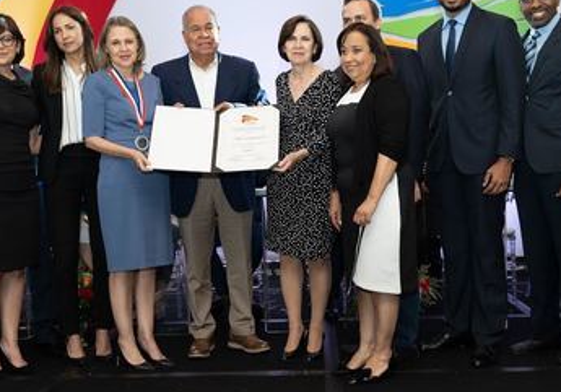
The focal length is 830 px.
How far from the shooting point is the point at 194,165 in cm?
360

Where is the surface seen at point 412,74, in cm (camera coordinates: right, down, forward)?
(58, -54, 364)

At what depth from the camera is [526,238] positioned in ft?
12.5

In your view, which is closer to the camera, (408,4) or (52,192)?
(52,192)

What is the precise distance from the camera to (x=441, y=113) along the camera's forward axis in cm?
368

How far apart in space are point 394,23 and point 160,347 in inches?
131

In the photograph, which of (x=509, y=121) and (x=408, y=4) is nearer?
(x=509, y=121)

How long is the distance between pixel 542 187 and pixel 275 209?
1.19 m

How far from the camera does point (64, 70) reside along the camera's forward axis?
3698mm

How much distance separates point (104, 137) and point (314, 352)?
1.36 m

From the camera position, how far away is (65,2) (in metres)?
6.57

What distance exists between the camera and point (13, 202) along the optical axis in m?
3.65

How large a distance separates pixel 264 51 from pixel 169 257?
3.02 meters

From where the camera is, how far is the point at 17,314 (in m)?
3.83

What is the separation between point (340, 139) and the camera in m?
3.43

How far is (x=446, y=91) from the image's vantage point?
12.0ft

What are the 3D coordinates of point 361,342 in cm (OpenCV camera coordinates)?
(35, 64, 360)

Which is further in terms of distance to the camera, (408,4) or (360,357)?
(408,4)

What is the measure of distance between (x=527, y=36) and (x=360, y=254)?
4.40ft

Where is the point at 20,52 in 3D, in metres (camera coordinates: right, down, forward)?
(-1.15, -0.64, 3.74)

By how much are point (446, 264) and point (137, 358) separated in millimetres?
1472
